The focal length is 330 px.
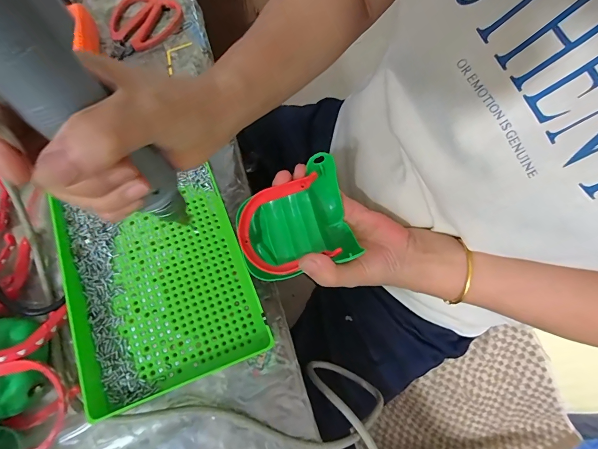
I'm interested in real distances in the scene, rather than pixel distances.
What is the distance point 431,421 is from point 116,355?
0.494 metres

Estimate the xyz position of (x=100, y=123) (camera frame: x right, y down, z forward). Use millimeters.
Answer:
(-79, -40, 133)

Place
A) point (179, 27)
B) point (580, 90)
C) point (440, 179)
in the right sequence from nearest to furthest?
point (580, 90) → point (440, 179) → point (179, 27)

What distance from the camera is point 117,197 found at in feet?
0.552

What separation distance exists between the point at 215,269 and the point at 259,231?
5.7 centimetres

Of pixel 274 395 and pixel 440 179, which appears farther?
pixel 274 395

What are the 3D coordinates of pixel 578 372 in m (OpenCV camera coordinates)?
(0.399, 0.211, 0.473)

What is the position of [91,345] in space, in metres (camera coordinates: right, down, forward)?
(-0.175, 0.103, 0.280)

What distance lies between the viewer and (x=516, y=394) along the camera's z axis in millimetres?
509

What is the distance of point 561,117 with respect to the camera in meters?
0.180

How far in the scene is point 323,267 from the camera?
25.7 centimetres

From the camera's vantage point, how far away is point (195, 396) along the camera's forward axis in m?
0.285

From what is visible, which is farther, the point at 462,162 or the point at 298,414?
the point at 298,414

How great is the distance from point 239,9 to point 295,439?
3.098 ft

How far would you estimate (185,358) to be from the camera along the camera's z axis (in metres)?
0.288

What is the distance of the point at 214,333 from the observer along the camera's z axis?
295 millimetres

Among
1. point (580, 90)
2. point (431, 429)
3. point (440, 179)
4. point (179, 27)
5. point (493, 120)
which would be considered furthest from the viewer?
point (431, 429)

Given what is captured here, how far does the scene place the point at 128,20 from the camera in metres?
0.440

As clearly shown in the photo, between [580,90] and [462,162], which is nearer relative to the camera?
[580,90]

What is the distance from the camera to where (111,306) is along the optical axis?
0.981ft

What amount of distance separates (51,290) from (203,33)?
1.154 feet

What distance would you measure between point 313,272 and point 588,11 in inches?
8.39

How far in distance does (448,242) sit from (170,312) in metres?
0.260
